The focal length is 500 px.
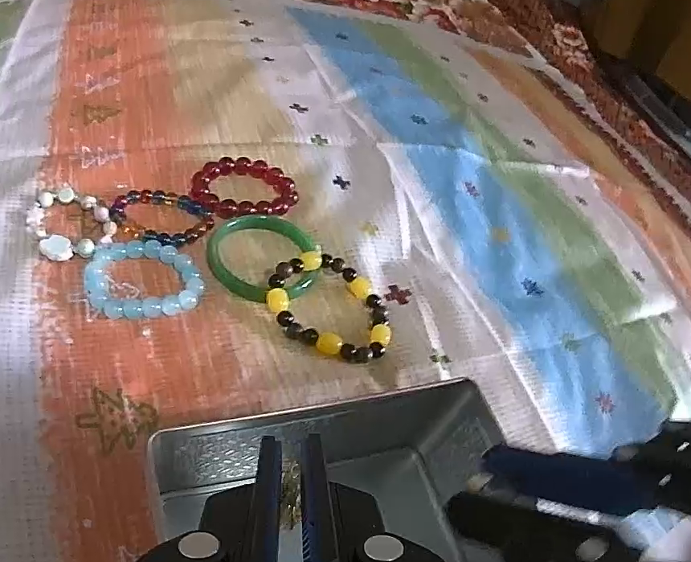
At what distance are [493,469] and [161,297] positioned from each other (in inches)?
7.99

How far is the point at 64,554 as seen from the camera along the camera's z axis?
0.160 metres

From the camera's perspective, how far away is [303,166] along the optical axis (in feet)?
1.308

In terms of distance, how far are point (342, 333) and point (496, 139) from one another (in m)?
0.398

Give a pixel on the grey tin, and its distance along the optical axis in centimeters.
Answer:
(435, 445), 23.6 centimeters

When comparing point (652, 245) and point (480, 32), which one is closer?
point (652, 245)

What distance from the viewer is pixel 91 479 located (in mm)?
189

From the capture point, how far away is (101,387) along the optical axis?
0.222 m

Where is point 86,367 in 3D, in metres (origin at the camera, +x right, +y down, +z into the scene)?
(-0.133, 0.042, 0.226)

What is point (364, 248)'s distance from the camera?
0.356 metres

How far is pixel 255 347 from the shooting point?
0.270 m

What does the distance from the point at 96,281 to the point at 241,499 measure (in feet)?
0.711

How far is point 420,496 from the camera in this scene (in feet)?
0.768

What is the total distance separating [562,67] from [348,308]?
1.008 m

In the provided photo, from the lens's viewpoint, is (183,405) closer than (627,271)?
Yes

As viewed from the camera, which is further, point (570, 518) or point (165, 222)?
point (165, 222)

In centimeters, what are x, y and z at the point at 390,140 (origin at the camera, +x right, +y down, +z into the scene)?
(4.6, -13.9, 47.3)

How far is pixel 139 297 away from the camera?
0.267 m
